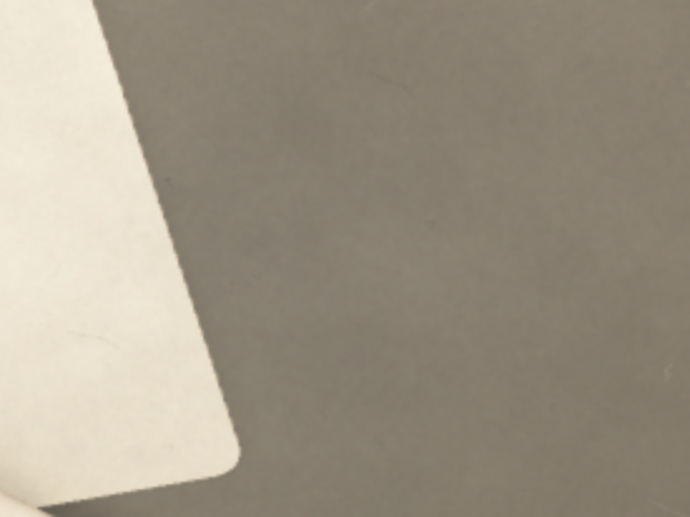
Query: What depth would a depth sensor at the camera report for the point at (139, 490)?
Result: approx. 218 millimetres
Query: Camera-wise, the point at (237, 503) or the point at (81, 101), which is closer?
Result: the point at (81, 101)
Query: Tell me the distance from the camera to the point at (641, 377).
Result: approx. 212 millimetres
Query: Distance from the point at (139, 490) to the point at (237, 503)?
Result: approx. 28 millimetres
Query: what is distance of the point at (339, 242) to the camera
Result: approx. 185 millimetres
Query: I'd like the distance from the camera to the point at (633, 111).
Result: approx. 176 millimetres
